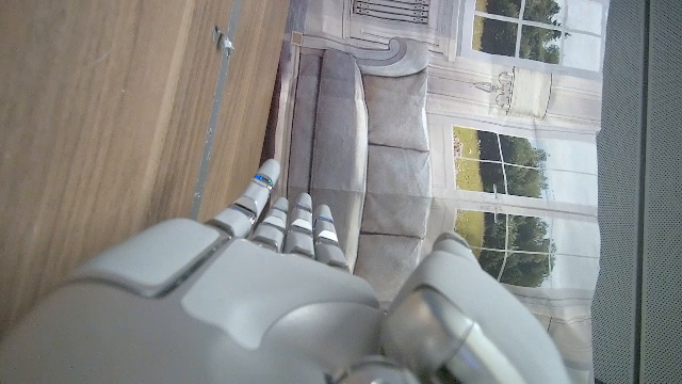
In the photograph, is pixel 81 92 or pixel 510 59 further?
pixel 510 59

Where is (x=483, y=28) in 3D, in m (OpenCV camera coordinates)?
(0.350, -0.398, 0.593)

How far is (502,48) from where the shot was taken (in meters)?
0.600

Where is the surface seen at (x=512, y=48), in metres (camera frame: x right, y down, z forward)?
(0.428, -0.356, 0.602)

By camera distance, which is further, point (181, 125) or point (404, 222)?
point (404, 222)

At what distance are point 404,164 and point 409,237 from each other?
15.5cm

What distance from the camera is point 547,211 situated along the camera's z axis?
0.576 meters

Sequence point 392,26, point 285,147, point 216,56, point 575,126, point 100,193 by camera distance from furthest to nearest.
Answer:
point 575,126, point 392,26, point 285,147, point 216,56, point 100,193

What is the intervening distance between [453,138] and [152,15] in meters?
0.575

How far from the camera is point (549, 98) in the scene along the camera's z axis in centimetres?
62.6

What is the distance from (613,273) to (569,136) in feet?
2.821

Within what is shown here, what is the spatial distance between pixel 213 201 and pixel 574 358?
87.9cm

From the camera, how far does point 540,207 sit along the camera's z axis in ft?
1.880

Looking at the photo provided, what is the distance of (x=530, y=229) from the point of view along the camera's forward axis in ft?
1.852

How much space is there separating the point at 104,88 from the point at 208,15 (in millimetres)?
130

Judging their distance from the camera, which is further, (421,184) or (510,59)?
(510,59)

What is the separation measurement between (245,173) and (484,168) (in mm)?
533

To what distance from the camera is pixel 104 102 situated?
0.127m

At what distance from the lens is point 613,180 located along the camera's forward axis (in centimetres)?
100.9

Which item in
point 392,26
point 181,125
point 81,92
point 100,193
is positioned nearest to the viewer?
point 81,92

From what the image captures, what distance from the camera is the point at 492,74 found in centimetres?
60.4

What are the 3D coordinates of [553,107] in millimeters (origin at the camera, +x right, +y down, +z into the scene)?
(558, -228, 630)

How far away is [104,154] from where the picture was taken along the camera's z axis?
0.436ft
